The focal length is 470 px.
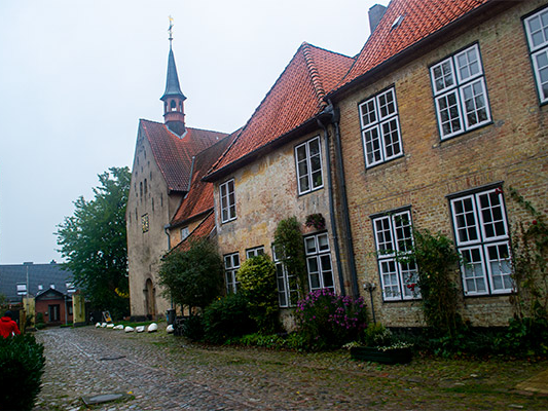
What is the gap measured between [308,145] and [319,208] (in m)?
2.03

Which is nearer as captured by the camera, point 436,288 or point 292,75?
point 436,288

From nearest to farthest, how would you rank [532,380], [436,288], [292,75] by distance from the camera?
[532,380] < [436,288] < [292,75]

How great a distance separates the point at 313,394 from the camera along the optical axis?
733cm

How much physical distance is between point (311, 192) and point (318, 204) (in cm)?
50

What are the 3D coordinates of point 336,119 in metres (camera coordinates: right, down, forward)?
(1.78, -2.44, 13.27)

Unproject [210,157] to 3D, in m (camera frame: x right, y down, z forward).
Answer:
(-4.04, -3.03, 29.38)

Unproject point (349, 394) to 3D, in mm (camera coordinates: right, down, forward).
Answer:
(1154, 2904, 7192)

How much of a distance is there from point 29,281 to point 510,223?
6838cm

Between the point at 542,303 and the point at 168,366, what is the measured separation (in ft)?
26.9

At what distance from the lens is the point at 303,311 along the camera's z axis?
12791mm

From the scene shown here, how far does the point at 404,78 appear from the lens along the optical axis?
38.0 ft

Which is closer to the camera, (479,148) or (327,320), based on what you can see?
(479,148)

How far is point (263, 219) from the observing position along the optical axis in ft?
52.7

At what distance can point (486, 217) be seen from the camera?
9.67m

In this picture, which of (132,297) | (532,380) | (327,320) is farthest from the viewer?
(132,297)

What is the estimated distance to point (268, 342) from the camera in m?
14.1

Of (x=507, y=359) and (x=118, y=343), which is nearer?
(x=507, y=359)

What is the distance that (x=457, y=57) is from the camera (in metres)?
10.4

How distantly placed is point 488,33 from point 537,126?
2.35m

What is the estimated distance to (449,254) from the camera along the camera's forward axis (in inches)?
399

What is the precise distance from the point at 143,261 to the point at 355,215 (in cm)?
2248

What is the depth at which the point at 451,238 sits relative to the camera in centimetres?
1026
